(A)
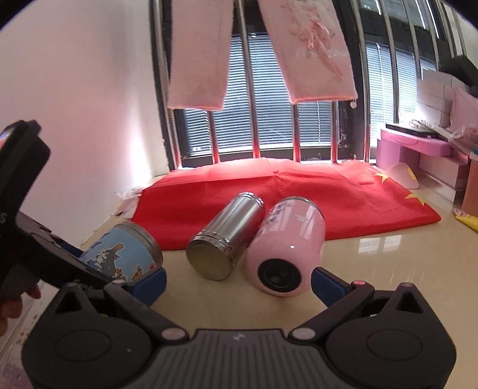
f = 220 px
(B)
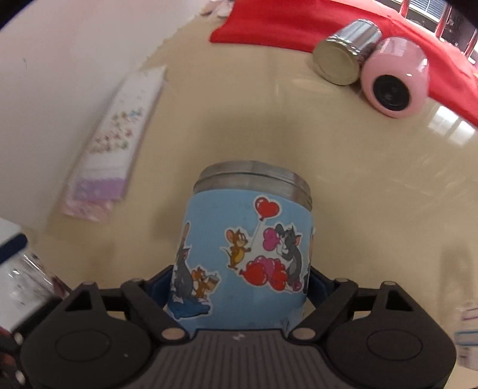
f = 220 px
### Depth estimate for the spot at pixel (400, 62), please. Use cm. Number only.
14.1

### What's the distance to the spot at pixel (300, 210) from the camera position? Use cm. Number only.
10.0

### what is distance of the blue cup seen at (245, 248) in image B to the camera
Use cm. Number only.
8.8

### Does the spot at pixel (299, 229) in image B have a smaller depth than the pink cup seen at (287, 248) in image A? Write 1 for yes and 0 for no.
1

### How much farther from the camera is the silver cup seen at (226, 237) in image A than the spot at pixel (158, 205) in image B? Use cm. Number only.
6.0

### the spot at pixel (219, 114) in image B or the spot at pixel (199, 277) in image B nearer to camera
spot at pixel (199, 277) in image B

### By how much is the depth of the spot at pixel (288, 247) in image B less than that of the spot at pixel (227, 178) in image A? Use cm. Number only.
39.4

